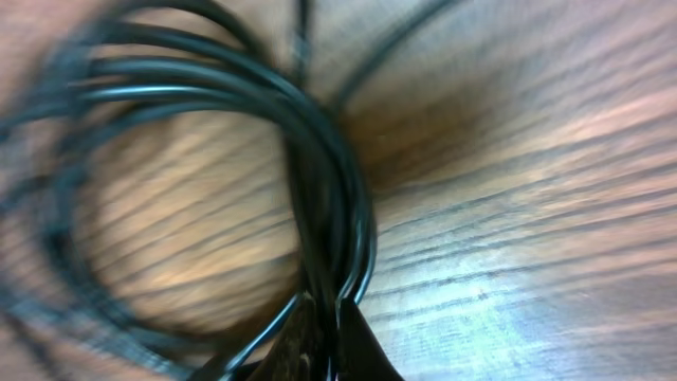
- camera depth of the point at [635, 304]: 4.3 inches.
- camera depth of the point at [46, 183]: 5.3 inches.
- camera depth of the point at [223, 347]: 5.6 inches.
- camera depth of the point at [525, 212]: 4.2 inches.
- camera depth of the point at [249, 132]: 4.6 inches.
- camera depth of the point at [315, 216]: 4.6 inches.
